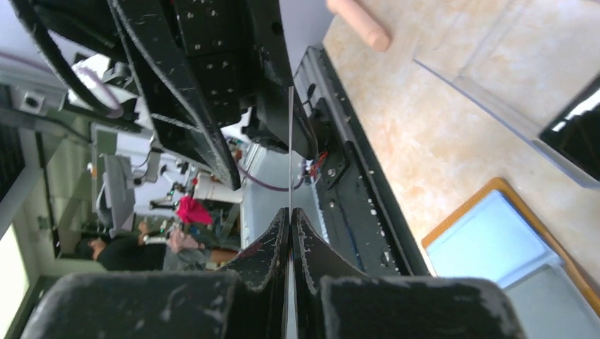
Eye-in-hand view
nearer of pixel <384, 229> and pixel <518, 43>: Pixel <518, 43>.
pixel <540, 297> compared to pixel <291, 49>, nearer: Pixel <540, 297>.
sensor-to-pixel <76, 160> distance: 4.430 m.
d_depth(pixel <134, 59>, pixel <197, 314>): 0.140 m.
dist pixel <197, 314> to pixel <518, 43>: 0.338 m.
